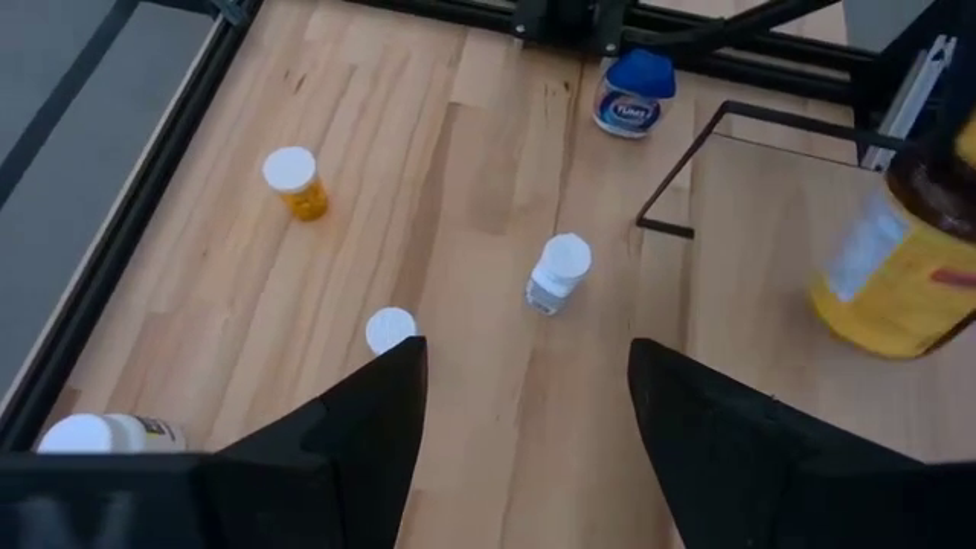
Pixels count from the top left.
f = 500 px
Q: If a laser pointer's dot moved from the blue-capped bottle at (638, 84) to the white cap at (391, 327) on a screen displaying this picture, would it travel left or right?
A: Left
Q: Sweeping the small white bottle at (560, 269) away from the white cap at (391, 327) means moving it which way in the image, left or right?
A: Right
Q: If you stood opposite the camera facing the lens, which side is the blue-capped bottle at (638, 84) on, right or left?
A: Left
